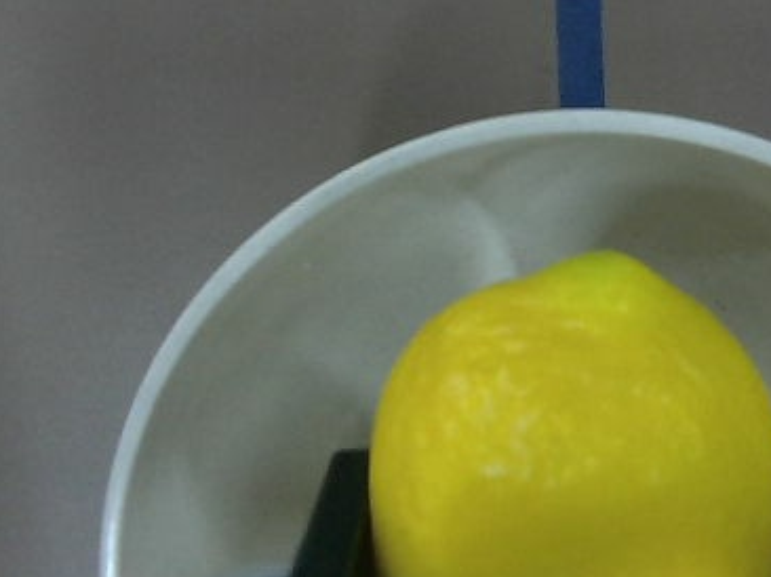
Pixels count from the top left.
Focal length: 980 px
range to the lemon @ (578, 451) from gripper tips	4.0 centimeters
